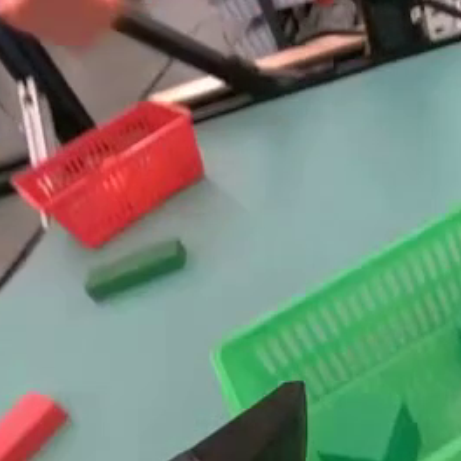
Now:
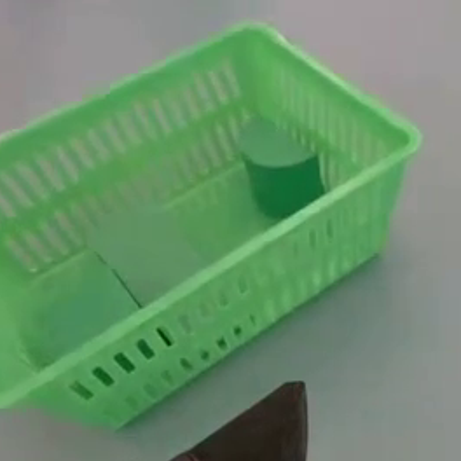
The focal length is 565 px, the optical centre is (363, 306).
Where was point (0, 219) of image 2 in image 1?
[278, 367]
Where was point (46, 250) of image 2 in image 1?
[307, 391]
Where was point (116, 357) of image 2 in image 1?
out of view
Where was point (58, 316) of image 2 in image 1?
[325, 458]
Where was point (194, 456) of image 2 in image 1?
on the gripper
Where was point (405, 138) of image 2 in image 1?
out of view
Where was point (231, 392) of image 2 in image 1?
out of view
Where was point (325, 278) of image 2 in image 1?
out of view
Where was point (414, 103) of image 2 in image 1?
out of view
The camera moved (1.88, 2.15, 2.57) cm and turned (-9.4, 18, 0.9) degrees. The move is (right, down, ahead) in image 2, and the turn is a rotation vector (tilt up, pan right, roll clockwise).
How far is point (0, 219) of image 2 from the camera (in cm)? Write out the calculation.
Match in image 1: (278, 367)
Lens distortion: small
Without the rotation = (278, 367) rotated by (9.4, -18, -0.9) degrees = (82, 278)
Disparity in x = 82 − 0 = 82 px
Pixels from centre = 82 − 363 = -281 px
Depth = (focal length × move right − pixels from centre × move ahead) ÷ disparity = (565 × 1.88 − (-281) × 2.57) ÷ 82 = (1062.2 − (-722.17)) ÷ 82 = 1784.37 ÷ 82 = 21.8 cm
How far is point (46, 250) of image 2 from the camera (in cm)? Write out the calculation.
Match in image 1: (307, 391)
Lens distortion: small
Without the rotation = (307, 391) rotated by (9.4, -18, -0.9) degrees = (118, 303)
Disparity in x = 118 − 46 = 72 px
Pixels from centre = 118 − 363 = -245 px
Depth = (focal length × move right − pixels from centre × move ahead) ÷ disparity = (565 × 1.88 − (-245) × 2.57) ÷ 72 = (1062.2 − (-629.65)) ÷ 72 = 1691.85 ÷ 72 = 23.5 cm
